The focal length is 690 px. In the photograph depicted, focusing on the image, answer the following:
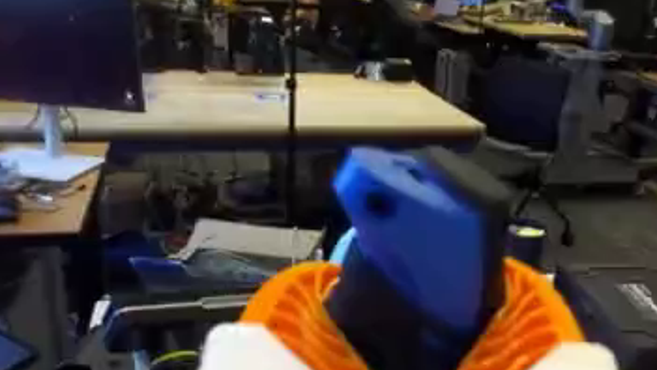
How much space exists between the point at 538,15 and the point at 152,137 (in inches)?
162.45

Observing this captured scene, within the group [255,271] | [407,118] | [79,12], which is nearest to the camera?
[255,271]

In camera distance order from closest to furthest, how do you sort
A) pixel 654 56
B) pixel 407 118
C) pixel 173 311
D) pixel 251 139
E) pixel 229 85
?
pixel 173 311
pixel 251 139
pixel 407 118
pixel 229 85
pixel 654 56

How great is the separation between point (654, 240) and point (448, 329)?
381.7 centimetres

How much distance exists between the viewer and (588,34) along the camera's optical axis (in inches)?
184.35

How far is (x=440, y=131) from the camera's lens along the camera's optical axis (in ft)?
8.412

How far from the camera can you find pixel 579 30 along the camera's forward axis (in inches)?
188.60

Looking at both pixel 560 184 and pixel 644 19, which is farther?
pixel 644 19

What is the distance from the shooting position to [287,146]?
7.738 ft

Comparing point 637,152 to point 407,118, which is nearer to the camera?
point 407,118

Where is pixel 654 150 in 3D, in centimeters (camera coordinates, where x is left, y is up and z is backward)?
(-239.0, 26.0, -483.1)

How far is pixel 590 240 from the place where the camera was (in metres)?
3.529

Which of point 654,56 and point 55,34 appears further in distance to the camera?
point 654,56

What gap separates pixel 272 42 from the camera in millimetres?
3160

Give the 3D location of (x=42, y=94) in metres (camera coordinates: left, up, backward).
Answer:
(0.655, 0.206, -1.679)

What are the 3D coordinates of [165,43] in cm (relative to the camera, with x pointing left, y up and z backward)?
(79.2, 69.3, -354.1)

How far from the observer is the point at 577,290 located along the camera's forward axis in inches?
33.67

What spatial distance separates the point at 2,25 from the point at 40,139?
491 mm

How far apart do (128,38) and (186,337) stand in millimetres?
1382

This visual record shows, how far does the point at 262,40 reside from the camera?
3.141m

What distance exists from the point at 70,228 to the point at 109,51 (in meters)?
0.419

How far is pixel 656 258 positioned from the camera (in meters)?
3.337

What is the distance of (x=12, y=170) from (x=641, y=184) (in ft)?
12.529
